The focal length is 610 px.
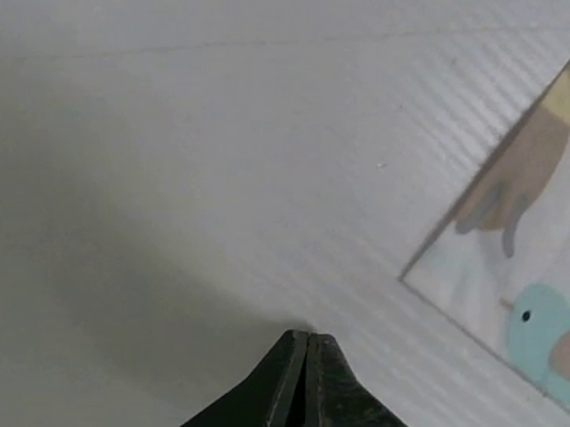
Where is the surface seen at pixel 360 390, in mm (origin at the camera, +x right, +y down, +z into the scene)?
(13, 30, 99)

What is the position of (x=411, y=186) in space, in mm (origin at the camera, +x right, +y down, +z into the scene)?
(31, -6, 149)

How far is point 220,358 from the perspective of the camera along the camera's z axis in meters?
0.152

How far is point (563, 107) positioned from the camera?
0.480 feet

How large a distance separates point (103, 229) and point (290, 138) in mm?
50

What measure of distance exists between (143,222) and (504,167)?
0.089 meters

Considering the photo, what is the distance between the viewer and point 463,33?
0.146m

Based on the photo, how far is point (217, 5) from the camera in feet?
0.479

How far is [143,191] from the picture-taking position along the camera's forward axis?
0.490 feet

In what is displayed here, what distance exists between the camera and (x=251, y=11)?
14.6 cm

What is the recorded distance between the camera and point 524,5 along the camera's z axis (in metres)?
0.145

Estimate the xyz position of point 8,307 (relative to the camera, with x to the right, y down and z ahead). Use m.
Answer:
(-0.068, 0.023, 0.152)

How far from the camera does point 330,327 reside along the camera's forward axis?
0.496 ft

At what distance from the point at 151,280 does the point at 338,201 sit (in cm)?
5.0

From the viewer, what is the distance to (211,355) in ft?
0.499

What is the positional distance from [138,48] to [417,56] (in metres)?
0.065

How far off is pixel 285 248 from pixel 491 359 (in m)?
0.061

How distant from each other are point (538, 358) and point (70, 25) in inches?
5.52
